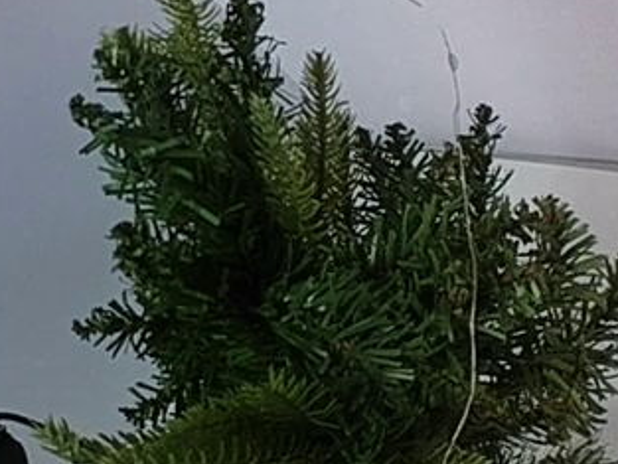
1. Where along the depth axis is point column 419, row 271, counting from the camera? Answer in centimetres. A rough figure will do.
roughly 20 centimetres
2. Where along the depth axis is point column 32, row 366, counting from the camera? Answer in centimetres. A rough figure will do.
roughly 71 centimetres
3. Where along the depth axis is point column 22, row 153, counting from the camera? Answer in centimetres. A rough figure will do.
roughly 67 centimetres
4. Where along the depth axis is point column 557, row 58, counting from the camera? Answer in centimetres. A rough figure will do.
roughly 54 centimetres
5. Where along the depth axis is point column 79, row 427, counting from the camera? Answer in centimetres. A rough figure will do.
roughly 75 centimetres
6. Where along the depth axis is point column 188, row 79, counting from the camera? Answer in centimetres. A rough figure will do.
roughly 21 centimetres
